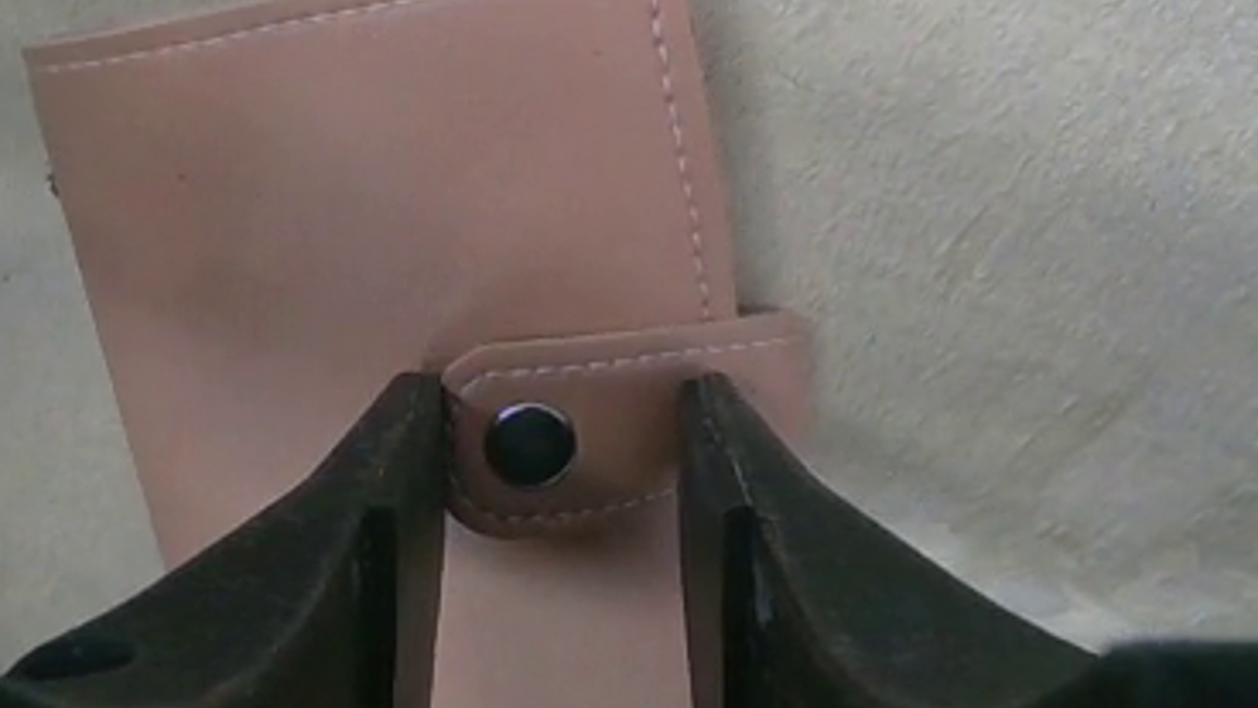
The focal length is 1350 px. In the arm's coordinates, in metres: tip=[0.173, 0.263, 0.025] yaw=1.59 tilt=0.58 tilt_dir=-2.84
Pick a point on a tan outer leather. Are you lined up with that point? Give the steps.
Tan outer leather: at (340, 189)
Spot straight below the gripper: (566, 396)
Offset right in the picture: about -0.026 m
Offset up in the picture: about 0.022 m
Picture right, in the arm's axes = (cos(yaw), sin(yaw)) = (cos(1.59), sin(1.59)) = (-0.019, 1.000)
Picture up, in the arm's axes = (-sin(yaw), cos(yaw)) = (-1.000, -0.019)
Move = offset right * picture right + offset up * picture up = -0.026 * (-0.019, 1.000) + 0.022 * (-1.000, -0.019) = (-0.022, -0.026) m
Target = tip + move = (0.173, 0.263) + (-0.022, -0.026) = (0.151, 0.237) m
Length of the move = sqrt((-0.022)^2 + (-0.026)^2) = 0.034 m
Lined up (within 0.02 m)? 0.034 >= 0.02, so no
